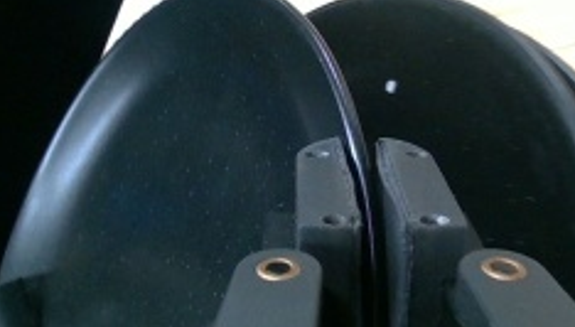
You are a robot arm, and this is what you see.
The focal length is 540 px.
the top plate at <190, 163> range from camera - 19.8 cm
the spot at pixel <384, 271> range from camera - 8.7 cm
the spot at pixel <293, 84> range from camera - 15.0 cm
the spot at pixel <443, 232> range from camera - 7.1 cm
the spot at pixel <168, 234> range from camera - 20.3 cm
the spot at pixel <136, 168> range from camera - 22.1 cm
